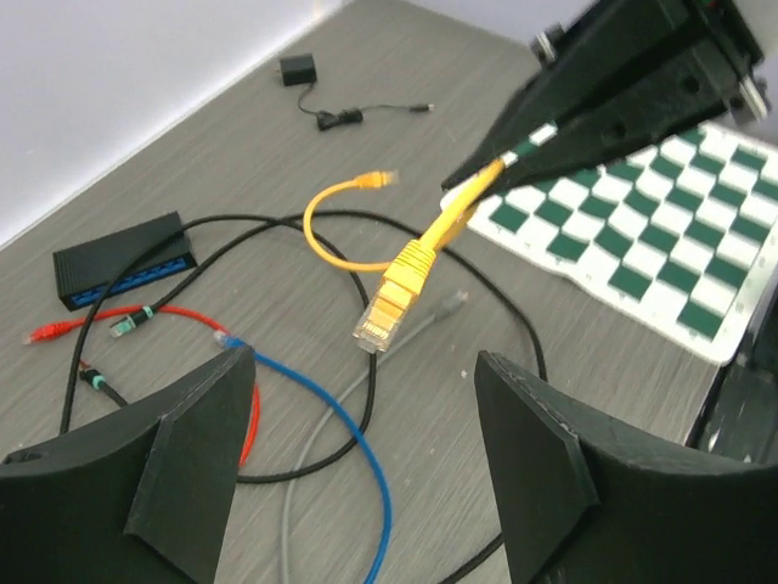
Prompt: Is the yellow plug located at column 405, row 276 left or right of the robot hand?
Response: Right, as far as I can tell.

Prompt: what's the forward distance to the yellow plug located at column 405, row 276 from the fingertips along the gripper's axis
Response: 32 mm ahead.

